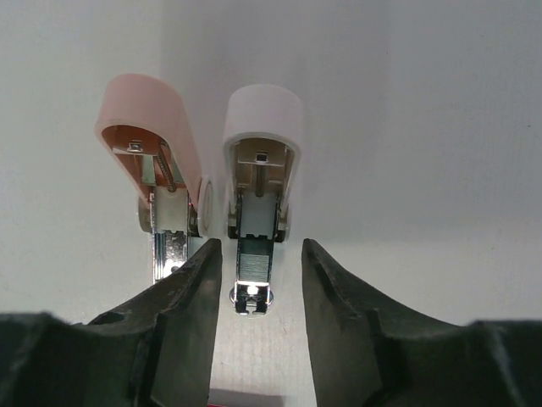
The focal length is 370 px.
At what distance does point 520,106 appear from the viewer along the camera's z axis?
0.162 meters

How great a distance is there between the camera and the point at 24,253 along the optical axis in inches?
6.70

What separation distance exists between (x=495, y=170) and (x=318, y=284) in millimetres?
118

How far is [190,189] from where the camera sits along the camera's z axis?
0.443 ft

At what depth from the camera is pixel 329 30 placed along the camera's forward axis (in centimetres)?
15.6

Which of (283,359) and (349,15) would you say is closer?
(349,15)

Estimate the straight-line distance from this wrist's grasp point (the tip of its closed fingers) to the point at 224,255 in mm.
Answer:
28

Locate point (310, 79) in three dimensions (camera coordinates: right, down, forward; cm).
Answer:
(1.7, -5.4, 15.9)

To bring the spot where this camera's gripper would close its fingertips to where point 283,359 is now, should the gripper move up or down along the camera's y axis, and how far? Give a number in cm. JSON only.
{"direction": "down", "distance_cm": 6.0}

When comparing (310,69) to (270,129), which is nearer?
(270,129)

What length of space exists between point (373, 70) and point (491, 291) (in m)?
0.120

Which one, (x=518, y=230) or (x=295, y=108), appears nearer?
(x=295, y=108)

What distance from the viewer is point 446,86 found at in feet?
0.526

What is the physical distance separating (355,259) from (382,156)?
0.162 feet

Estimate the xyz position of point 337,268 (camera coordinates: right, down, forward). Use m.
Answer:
(0.020, 0.019, 0.109)

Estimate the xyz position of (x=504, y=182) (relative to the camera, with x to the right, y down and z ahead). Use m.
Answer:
(0.107, -0.010, 0.168)

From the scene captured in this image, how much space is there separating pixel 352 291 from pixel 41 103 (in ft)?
0.506

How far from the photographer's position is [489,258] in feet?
0.571

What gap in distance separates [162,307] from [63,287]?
121mm

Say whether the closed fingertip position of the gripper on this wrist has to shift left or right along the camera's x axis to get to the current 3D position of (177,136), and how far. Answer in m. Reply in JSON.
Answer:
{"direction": "left", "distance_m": 0.024}

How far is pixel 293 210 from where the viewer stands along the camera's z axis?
0.169 metres

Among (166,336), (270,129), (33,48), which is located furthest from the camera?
(33,48)

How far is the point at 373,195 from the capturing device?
0.168 m

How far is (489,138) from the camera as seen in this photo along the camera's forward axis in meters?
0.164

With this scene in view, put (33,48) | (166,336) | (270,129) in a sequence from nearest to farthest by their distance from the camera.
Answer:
1. (166,336)
2. (270,129)
3. (33,48)

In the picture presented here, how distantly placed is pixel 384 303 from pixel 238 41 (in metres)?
0.123

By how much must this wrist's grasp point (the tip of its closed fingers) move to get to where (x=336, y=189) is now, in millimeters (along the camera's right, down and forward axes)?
(34, -24, 18)
